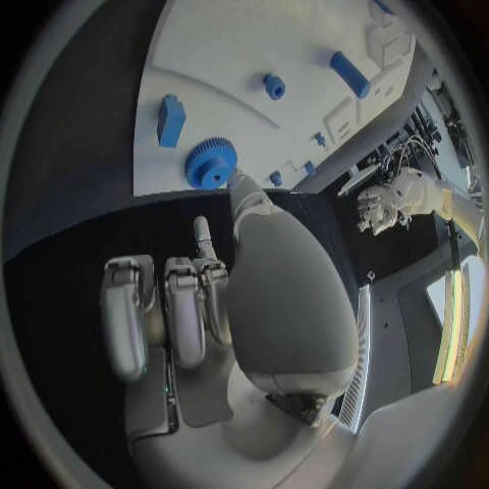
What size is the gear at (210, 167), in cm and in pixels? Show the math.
True size: about 4.6 cm
Edges: (210, 139), (210, 188)
Apparent size = 188 - 139 = 49 px
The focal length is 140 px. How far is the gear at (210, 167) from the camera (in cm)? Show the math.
Distance = focal length * true size / apparent size = 140 * 4.6 / 49 = 13.1 cm
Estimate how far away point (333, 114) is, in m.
0.141
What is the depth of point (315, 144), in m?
0.211
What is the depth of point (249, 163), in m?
0.186
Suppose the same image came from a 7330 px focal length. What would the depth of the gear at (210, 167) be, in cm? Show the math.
Distance = focal length * true size / apparent size = 7330 * 4.6 / 49 = 688.1 cm
